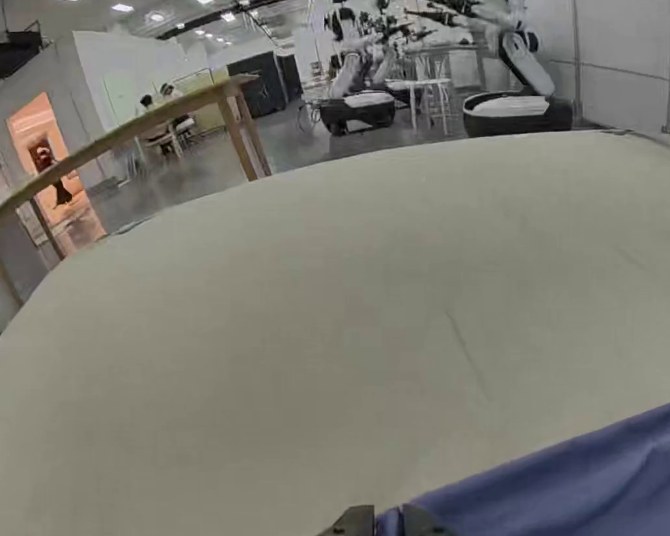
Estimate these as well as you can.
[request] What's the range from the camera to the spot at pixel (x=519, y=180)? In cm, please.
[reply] 52.5 centimetres
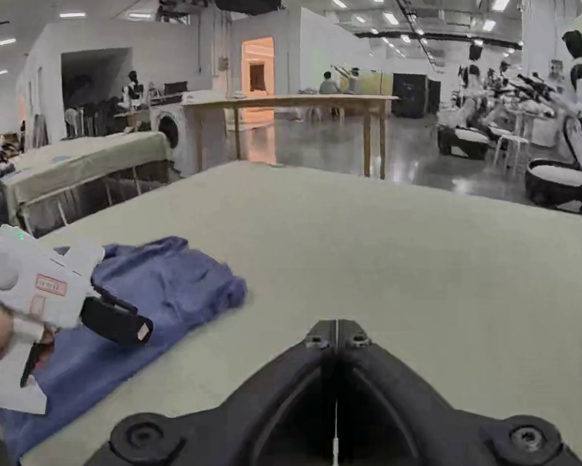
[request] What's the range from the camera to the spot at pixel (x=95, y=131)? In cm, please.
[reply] 537.0 centimetres
